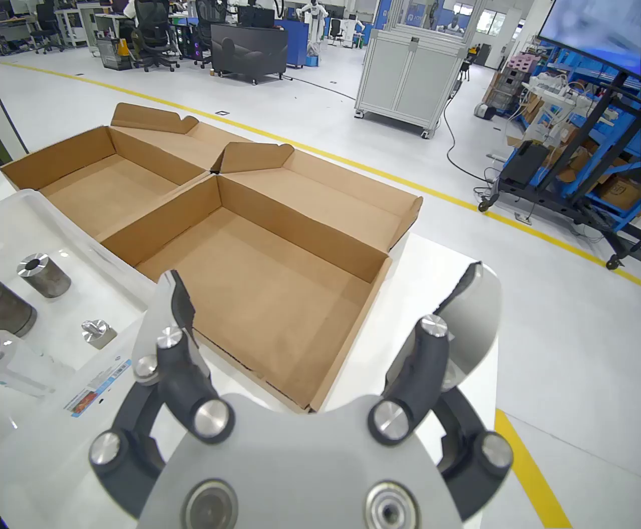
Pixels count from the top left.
| the surface at (152, 47) z distance from camera (cm) | 345 |
| the surface at (179, 61) range from camera (cm) | 409 |
| sensor-to-surface at (90, 59) distance (cm) | 377 |
| more remote of the surface at (378, 221) and the surface at (302, 108) | surface at (302, 108) |
| the surface at (433, 31) z-depth (cm) | 219 |
